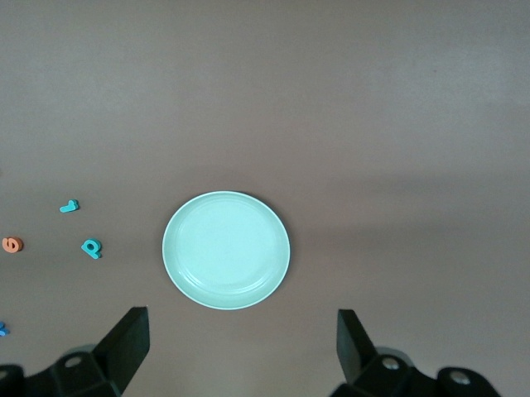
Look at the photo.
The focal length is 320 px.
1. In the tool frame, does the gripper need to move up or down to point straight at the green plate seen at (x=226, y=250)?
down
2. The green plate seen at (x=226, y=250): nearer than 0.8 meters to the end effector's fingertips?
yep
